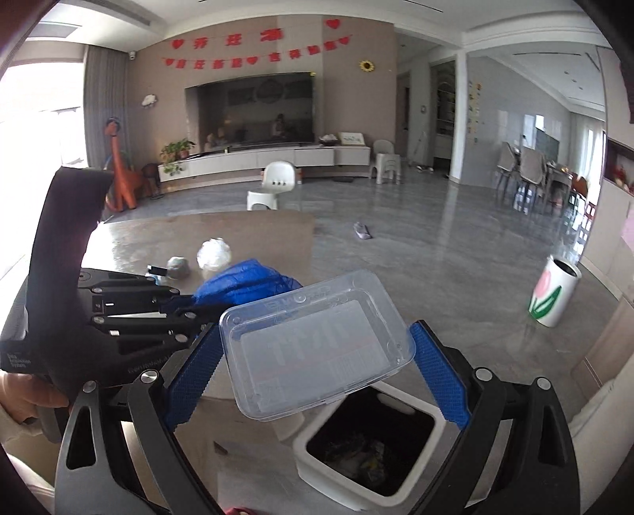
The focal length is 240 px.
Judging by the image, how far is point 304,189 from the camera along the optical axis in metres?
2.55

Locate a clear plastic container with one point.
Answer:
(317, 343)

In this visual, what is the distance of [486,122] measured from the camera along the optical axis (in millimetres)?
2603

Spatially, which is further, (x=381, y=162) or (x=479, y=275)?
(x=381, y=162)

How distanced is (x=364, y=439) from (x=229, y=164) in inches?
116.27

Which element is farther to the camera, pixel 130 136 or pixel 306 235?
pixel 130 136

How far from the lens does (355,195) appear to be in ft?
7.83

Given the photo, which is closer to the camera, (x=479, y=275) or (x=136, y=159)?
(x=479, y=275)

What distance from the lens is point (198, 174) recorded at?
8.776 ft

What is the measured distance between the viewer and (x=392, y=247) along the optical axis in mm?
1428

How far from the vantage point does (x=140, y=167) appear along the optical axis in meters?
2.60

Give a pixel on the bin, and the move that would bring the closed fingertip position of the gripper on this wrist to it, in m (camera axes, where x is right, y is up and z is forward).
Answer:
[313, 448], offset (-0.005, -0.273, 0.187)

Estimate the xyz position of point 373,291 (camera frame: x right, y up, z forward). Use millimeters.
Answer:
(30, -16, 125)

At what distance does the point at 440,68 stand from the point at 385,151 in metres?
2.33

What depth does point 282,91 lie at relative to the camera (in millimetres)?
2350

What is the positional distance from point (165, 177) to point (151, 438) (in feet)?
11.23

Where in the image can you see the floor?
(436, 258)

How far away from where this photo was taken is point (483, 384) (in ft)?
0.20

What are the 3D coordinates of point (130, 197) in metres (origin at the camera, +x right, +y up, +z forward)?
(-2.413, 0.832, 2.425)

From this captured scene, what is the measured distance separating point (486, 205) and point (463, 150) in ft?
3.58
